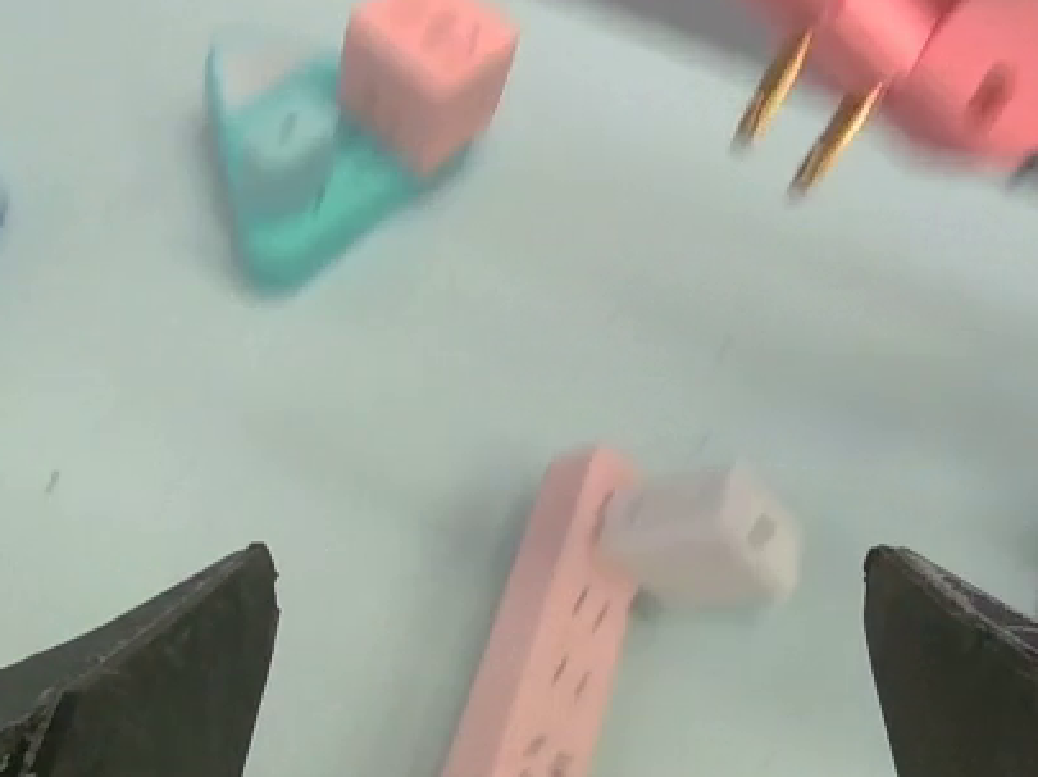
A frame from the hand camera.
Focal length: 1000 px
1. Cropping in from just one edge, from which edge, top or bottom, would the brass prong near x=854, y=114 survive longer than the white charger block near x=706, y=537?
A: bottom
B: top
A
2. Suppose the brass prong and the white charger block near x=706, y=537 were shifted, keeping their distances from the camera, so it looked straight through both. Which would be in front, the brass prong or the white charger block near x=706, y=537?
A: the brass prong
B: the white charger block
A
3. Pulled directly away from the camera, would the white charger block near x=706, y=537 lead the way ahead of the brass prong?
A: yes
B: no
A
